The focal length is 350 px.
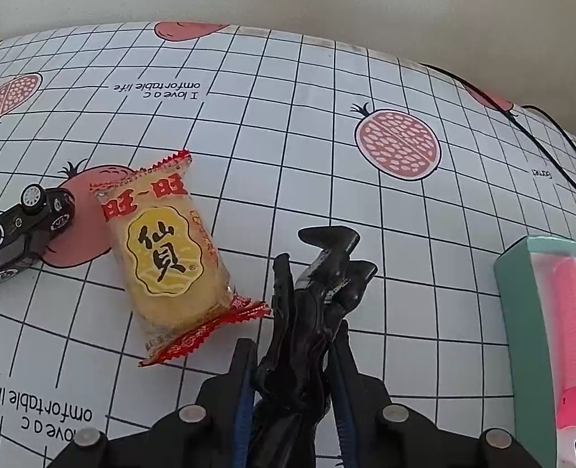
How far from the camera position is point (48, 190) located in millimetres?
133

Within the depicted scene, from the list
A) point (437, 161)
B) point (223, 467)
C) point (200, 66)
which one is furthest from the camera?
point (200, 66)

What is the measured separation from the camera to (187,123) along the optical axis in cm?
20.6

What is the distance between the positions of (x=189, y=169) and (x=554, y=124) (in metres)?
0.39

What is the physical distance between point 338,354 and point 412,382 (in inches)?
2.55

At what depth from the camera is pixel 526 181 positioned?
9.14 inches

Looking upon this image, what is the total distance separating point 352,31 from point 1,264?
381 millimetres

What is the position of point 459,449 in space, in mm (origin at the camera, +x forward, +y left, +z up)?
(64, -42, -51)

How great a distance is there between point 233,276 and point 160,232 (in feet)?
0.14

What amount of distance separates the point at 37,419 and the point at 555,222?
14.13 inches

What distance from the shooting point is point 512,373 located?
0.488 ft

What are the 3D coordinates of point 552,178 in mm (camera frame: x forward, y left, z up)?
(244, -239, 56)

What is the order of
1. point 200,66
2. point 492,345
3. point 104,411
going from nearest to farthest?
1. point 104,411
2. point 492,345
3. point 200,66

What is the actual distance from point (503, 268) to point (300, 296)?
0.430ft

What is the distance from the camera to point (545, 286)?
0.578 ft

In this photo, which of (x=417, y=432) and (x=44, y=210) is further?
(x=44, y=210)

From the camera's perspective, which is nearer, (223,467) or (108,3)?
(223,467)

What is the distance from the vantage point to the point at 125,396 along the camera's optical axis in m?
0.12

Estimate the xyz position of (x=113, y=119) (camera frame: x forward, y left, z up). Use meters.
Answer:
(0.203, 0.117, 0.079)

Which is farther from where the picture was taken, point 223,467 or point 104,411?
point 104,411

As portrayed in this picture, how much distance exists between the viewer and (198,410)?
77 millimetres

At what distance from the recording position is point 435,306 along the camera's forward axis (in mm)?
166

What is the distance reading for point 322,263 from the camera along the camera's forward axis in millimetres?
127
